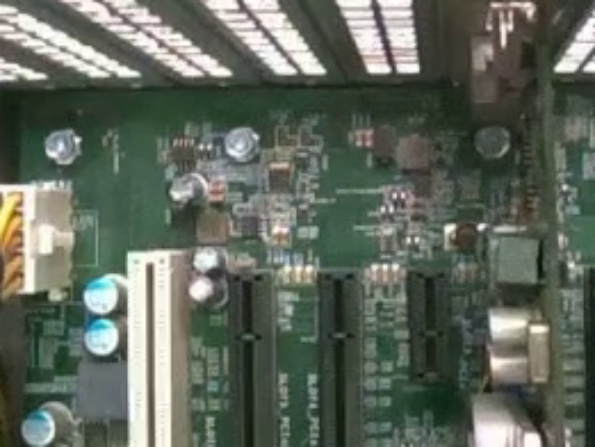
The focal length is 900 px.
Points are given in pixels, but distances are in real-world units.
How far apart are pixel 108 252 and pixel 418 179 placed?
0.242ft

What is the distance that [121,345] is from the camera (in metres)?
0.213

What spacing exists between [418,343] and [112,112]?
8.9 cm

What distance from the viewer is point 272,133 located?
214 mm

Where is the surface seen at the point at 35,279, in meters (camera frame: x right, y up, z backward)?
(-0.054, -0.012, -0.201)

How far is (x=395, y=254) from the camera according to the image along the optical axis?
20.9cm

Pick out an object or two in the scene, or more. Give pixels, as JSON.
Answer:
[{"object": "gpu", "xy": [509, 441]}]

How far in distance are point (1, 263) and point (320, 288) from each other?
2.58 inches

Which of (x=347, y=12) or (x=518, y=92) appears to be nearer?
(x=347, y=12)

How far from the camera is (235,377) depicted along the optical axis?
212 millimetres

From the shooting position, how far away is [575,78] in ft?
0.648

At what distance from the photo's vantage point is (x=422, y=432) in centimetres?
20.6

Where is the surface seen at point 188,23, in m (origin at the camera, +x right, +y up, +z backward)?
(-0.017, 0.033, -0.153)

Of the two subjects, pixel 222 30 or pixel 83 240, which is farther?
pixel 83 240

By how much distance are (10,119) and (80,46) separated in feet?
0.184

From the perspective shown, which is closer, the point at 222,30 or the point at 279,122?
the point at 222,30

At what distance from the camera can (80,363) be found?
21.6 cm

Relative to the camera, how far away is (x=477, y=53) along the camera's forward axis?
6.39 inches
